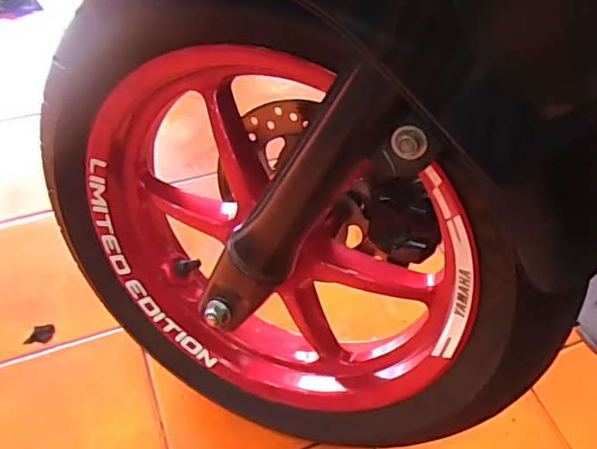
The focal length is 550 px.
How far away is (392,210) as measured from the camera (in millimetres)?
467

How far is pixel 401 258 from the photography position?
0.484m

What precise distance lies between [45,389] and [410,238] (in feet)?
1.355

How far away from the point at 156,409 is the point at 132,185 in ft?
0.822

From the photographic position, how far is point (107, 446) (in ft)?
1.809

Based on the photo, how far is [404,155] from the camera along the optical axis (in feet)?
0.902

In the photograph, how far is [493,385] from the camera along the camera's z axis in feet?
1.286

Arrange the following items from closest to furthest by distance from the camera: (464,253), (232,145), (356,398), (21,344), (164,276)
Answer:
(464,253) → (232,145) → (356,398) → (164,276) → (21,344)

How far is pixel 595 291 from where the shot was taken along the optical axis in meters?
0.455

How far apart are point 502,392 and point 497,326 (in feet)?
0.213

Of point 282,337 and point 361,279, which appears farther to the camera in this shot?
point 282,337

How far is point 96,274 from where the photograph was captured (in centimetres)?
51.7

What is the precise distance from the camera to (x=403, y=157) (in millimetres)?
276

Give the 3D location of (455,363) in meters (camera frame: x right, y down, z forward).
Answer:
(0.115, 0.102, 0.405)

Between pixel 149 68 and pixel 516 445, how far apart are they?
524mm

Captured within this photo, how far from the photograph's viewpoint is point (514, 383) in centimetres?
39.8

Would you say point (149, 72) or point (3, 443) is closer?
point (149, 72)

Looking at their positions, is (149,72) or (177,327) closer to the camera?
(149,72)

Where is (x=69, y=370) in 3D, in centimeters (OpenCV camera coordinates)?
(-25.1, 16.0, 60.0)

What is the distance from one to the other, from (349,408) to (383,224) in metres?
0.158

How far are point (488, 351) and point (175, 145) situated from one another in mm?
582

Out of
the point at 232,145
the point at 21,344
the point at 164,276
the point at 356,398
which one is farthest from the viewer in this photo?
the point at 21,344

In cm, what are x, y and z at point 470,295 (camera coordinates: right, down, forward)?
(11.5, 4.8, 37.3)
